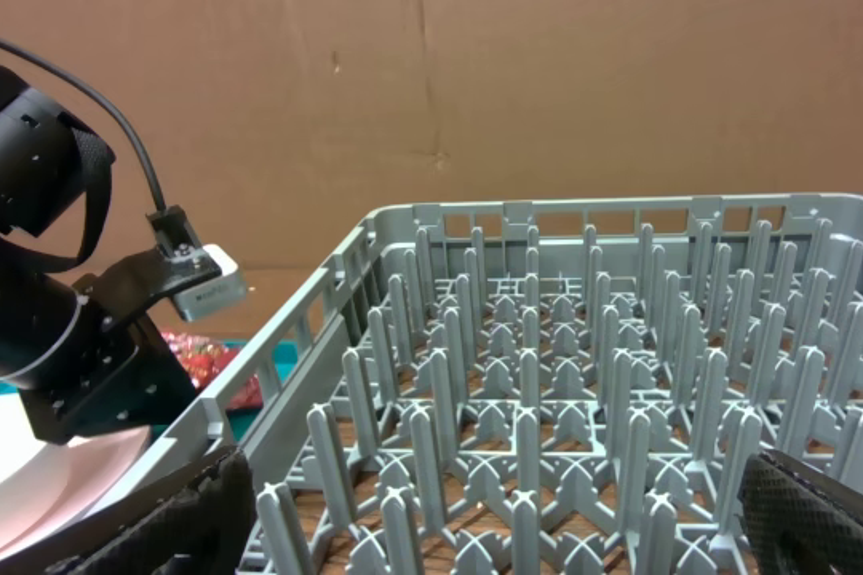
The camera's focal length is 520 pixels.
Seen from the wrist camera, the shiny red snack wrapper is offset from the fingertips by 247 mm left.
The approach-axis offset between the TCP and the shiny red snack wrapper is 296 mm.
